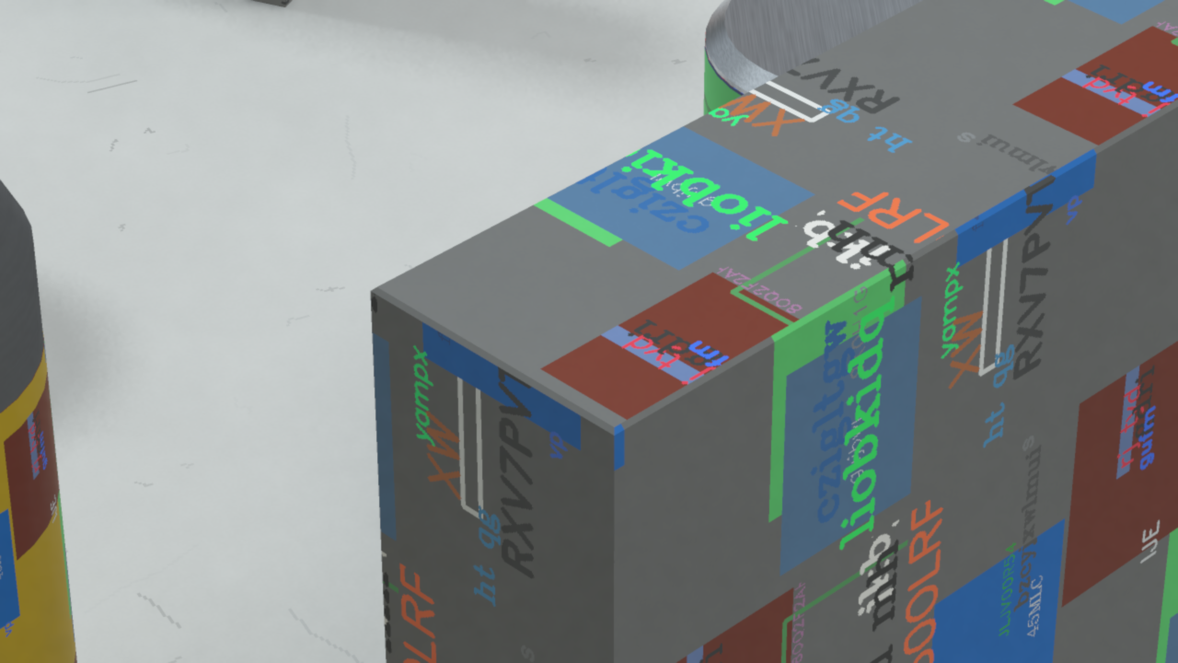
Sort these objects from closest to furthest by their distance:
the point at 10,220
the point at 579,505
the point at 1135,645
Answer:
the point at 579,505 → the point at 10,220 → the point at 1135,645

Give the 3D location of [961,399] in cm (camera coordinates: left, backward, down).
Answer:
(-6.6, -66.5, 1.2)

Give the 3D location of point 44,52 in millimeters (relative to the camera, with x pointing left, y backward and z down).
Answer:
(148, -1020, -76)

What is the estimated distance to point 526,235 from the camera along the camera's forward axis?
2.103ft

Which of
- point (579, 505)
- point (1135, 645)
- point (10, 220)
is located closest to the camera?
point (579, 505)

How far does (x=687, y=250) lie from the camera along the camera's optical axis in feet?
2.089

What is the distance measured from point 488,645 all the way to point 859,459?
7.1 centimetres

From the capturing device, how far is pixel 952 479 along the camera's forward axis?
0.674 m

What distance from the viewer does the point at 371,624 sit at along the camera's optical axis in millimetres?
817

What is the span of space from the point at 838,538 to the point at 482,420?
0.241 ft

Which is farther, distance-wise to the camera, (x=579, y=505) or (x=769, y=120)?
(x=769, y=120)

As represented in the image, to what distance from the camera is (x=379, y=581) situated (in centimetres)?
82.9

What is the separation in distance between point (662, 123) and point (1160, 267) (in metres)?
0.308

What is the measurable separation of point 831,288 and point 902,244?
0.061ft

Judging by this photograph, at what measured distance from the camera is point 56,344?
0.905m

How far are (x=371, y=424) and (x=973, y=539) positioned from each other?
0.740 feet

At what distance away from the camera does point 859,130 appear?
66.9 cm

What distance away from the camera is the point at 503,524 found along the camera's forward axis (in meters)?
0.628

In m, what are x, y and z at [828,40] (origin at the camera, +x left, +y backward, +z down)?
(-0.050, -0.782, -0.061)

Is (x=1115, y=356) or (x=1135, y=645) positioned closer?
(x=1115, y=356)

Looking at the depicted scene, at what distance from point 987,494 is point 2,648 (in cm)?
18.2

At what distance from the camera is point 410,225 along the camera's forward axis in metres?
0.949
